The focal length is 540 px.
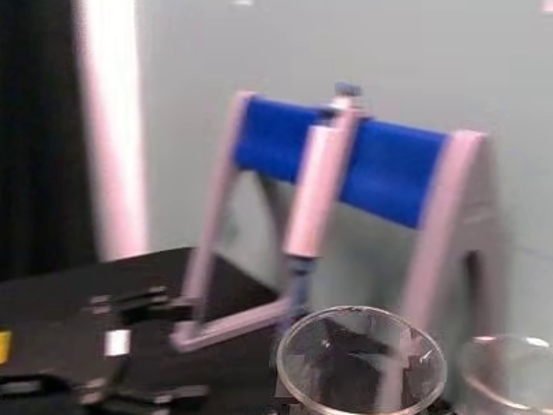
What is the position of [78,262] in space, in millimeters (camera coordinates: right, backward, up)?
(-375, -1066, -106)

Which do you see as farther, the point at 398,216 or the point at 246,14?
the point at 246,14

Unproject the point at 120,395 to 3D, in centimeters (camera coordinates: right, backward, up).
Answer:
(-9.6, -34.6, -11.8)

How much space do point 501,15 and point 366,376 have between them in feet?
1.12

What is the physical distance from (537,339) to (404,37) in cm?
28.6

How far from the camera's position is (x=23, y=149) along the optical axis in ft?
3.15

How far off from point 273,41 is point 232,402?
41.4 centimetres

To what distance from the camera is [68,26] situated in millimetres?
951

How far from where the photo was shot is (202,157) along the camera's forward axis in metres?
0.86

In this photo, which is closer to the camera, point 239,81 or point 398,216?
point 398,216

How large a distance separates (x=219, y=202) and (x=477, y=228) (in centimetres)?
28.6

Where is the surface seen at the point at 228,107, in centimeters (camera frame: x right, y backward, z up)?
(-6.6, -77.2, 14.2)

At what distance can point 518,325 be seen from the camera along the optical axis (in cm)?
42.8

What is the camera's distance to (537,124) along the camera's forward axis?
38.8cm

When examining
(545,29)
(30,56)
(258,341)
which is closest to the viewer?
(545,29)

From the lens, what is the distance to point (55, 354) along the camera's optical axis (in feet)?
1.16

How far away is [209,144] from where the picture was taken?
2.743ft

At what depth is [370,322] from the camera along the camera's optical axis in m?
0.16

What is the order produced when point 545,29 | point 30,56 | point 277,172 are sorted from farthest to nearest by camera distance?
point 30,56 > point 277,172 > point 545,29

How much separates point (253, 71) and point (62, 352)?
0.46 metres

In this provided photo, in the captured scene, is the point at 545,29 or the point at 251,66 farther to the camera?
the point at 251,66

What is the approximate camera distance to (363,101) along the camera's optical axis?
54.3 centimetres

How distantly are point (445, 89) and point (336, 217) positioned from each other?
0.688ft
